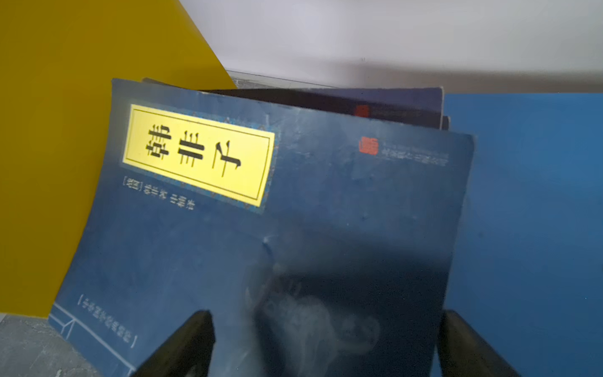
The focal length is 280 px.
is the camera less than 110 millimetres away from the point at (565, 51)
True or false?

false

the depth at the point at (564, 214)? No need to be exact. Reply in plain English.

The camera's distance to the point at (564, 214) comes out to 144 millimetres.

What is the direct line distance between the point at (390, 262) and the point at (565, 51)? No need to be exact. Reply in plain English.

The direct distance between the point at (390, 262) and the point at (565, 51) works out to 324 millimetres.

The point at (219, 356) — depth? No need to be exact. Reply in plain English.

The z-distance from the camera to the point at (219, 356) is 120 millimetres.

Tell me if the point at (369, 228) is beyond 200 millimetres from the camera. True or false?

false

depth of the point at (390, 262)
No need to be exact. Reply in plain English.

Measured from the camera, the point at (390, 262) is 98 millimetres away.

How far is it from the point at (219, 356) over to the point at (412, 42)? No need to be exact. Reply in plain English.

Between the point at (219, 356) and the point at (412, 42), the distance is 363 millimetres.

